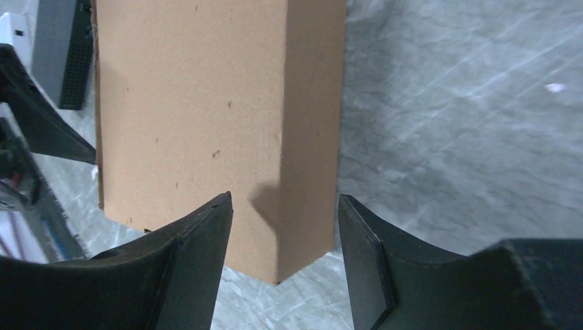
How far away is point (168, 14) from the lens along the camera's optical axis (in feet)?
0.602

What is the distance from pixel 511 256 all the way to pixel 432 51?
0.507 feet

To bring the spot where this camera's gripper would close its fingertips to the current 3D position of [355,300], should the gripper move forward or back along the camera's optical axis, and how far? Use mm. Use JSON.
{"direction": "back", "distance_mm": 42}

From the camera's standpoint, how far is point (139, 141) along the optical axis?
0.211 metres

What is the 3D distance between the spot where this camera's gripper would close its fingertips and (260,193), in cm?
1.5

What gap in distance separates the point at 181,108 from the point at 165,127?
20mm

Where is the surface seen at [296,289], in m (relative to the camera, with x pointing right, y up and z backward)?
(0.000, -0.095, -0.226)

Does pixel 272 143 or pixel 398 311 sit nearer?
pixel 398 311

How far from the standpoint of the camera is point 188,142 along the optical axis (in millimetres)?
183

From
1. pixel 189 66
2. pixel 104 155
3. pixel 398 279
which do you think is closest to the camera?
pixel 398 279

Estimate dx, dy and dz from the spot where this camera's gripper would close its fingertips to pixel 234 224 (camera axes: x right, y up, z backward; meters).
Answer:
(-0.029, -0.015, -0.017)

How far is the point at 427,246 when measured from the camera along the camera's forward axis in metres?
0.081

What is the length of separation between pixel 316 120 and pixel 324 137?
13 millimetres

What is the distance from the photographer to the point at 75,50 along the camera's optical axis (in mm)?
347

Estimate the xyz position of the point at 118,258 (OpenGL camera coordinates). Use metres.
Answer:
(-0.041, -0.022, -0.069)

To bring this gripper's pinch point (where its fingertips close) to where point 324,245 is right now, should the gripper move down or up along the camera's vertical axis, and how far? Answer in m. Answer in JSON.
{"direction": "down", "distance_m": 0.035}

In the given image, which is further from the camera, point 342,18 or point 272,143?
point 342,18

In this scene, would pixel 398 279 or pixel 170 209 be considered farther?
pixel 170 209

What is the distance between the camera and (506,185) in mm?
149

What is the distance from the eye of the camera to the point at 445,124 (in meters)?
0.162

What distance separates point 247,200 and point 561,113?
0.511 ft

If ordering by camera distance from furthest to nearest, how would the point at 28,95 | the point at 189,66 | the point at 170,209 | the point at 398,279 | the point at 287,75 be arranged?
1. the point at 28,95
2. the point at 170,209
3. the point at 189,66
4. the point at 287,75
5. the point at 398,279

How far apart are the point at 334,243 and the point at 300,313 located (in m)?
0.067

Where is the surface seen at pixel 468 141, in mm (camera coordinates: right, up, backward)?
(91, 12, -157)

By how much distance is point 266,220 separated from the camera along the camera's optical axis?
0.506 feet

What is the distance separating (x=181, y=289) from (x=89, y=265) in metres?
0.035

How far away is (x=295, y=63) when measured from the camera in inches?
5.80
